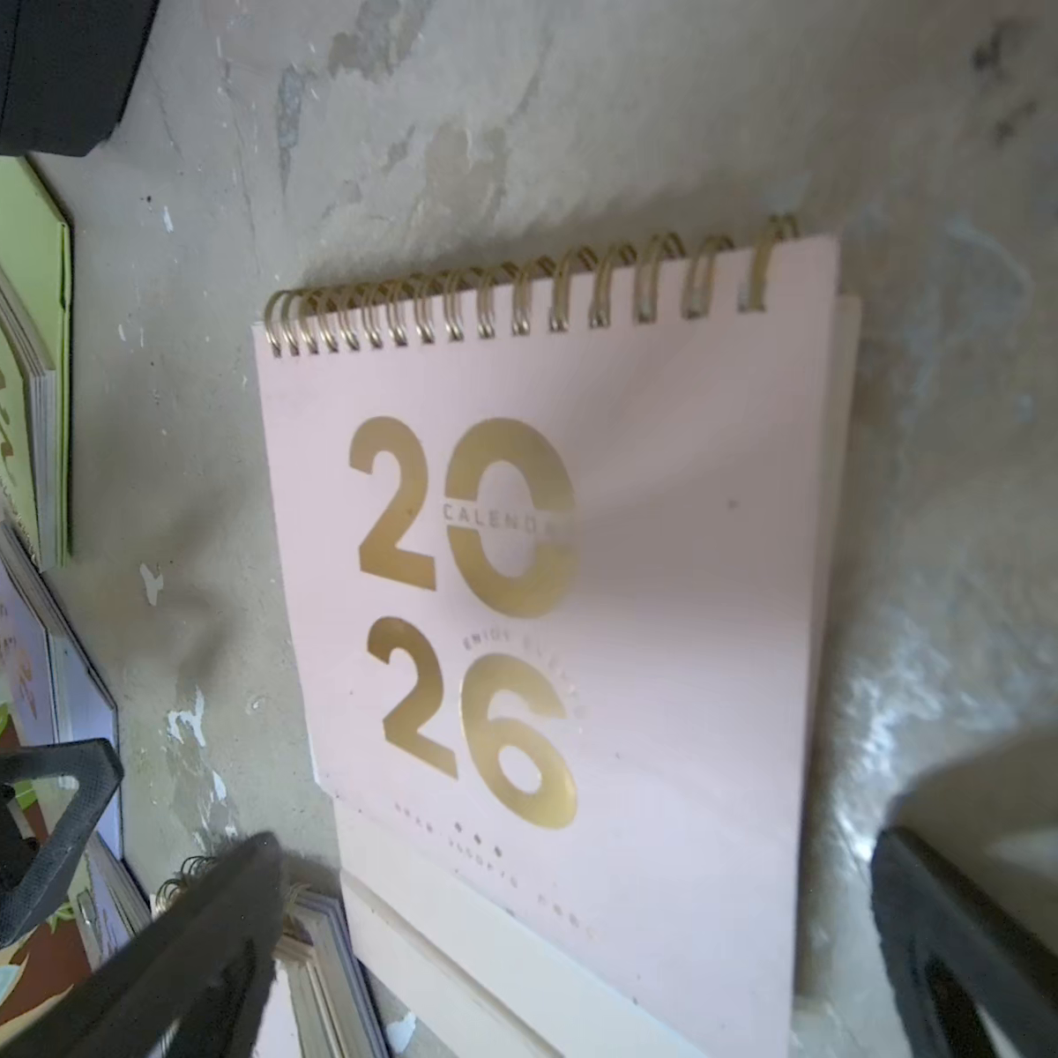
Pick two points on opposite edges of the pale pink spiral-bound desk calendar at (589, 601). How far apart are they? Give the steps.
Actual span ≈ 13.9 cm
Edge pixels: (549, 282), (641, 1005)
Span in the image = √((641 − 549)² + (1005 − 282)²) = 729 px
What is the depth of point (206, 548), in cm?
24.7
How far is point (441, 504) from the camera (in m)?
0.132
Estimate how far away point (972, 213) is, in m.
0.077
